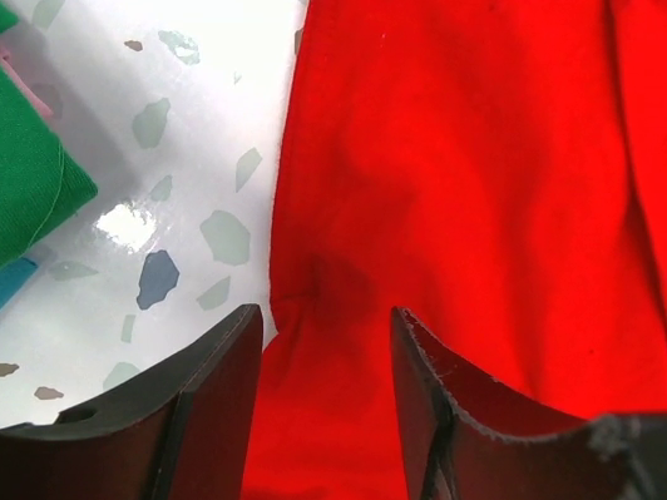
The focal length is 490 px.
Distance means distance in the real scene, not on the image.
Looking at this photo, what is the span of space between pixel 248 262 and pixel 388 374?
66 mm

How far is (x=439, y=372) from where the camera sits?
9.4 centimetres

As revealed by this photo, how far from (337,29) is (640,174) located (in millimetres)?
123

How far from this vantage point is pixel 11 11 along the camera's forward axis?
0.143m

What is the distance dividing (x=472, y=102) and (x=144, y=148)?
0.110m

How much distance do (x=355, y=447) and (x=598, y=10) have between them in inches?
7.16

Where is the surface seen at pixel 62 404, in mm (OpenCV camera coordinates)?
(-95, 54, 175)

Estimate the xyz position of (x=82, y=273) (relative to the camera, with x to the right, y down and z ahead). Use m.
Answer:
(-0.084, 0.008, 0.166)

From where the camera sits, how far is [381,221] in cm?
17.0

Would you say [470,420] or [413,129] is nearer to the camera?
[470,420]

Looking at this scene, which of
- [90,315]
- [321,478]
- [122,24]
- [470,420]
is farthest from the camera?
[321,478]

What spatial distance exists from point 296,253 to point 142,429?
0.359 feet

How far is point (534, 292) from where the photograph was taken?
18.2 centimetres

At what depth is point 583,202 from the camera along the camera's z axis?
0.176 meters

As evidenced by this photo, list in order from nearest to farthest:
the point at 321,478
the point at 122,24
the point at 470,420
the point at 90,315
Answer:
1. the point at 470,420
2. the point at 122,24
3. the point at 90,315
4. the point at 321,478

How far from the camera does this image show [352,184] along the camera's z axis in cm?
16.7

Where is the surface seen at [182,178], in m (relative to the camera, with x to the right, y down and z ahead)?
(-0.050, -0.024, 0.162)

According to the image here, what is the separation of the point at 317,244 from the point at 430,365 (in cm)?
8.1

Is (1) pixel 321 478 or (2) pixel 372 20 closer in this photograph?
(2) pixel 372 20

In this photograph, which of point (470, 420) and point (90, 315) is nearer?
point (470, 420)

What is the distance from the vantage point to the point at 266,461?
0.188m

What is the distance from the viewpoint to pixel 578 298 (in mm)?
185

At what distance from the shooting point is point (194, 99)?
0.513 feet
